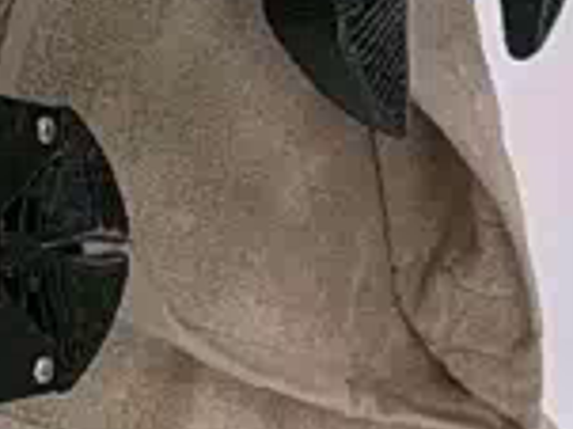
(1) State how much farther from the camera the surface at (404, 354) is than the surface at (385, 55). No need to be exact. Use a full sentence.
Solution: Along the optical axis, the surface at (404, 354) lies beyond the surface at (385, 55) by 9 centimetres.
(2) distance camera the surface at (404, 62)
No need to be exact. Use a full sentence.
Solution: The distance between the camera and the surface at (404, 62) comes out to 25 centimetres.
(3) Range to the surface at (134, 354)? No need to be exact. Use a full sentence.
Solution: In this image, the depth of the surface at (134, 354) is roughly 25 centimetres.
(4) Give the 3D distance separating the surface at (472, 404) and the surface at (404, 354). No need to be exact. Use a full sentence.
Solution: distance from the surface at (472, 404) to the surface at (404, 354) is roughly 4 centimetres
